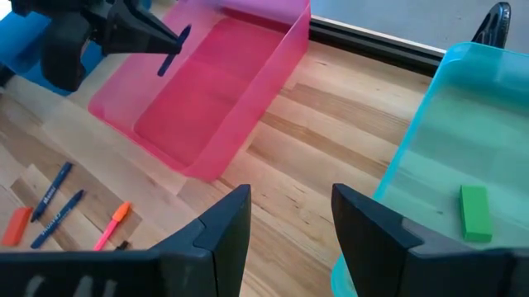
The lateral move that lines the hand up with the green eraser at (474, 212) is 17.5 centimeters to the right.
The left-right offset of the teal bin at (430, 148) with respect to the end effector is 15.8 centimeters to the right.
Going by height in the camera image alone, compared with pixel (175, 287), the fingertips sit higher.
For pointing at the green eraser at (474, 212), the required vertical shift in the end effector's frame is down.
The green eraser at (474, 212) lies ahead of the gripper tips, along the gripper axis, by 11.1 centimeters.
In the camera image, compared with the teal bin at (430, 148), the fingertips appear lower.
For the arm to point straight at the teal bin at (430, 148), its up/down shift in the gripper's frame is 4.3 centimeters down.
